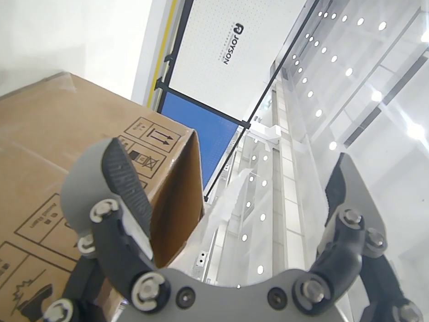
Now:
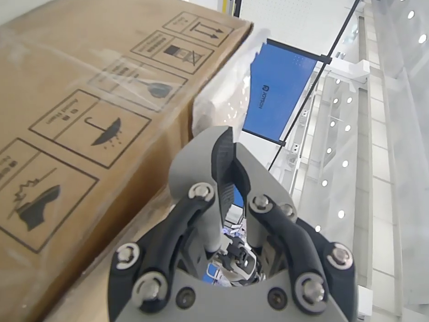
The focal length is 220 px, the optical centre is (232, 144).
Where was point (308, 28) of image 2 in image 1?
[231, 97]
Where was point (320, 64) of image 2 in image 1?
[241, 127]
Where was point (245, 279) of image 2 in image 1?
out of view
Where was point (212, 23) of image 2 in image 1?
[164, 130]
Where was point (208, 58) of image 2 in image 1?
[162, 163]
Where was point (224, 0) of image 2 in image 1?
[159, 61]
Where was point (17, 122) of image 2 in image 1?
[2, 225]
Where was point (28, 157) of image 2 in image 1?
[19, 259]
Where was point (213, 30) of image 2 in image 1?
[165, 136]
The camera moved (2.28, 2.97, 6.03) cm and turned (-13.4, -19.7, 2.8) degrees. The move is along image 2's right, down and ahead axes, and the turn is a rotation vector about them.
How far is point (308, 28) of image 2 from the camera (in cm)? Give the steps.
Same point in image 1: (231, 97)
Lens distortion: small
Corrected for the turn = (231, 97) rotated by (13.4, 19.7, -2.8) degrees = (309, 32)
Disparity in y = 32 - 28 = 4 px, too small to triangulate
Depth: about 206.4 cm
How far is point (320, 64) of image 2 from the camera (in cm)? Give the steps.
Same point in image 1: (241, 127)
Lens distortion: small
Corrected for the turn = (241, 127) rotated by (13.4, 19.7, -2.8) degrees = (322, 67)
Disparity in y = 67 - 64 = 3 px, too small to triangulate
Depth: about 228.1 cm
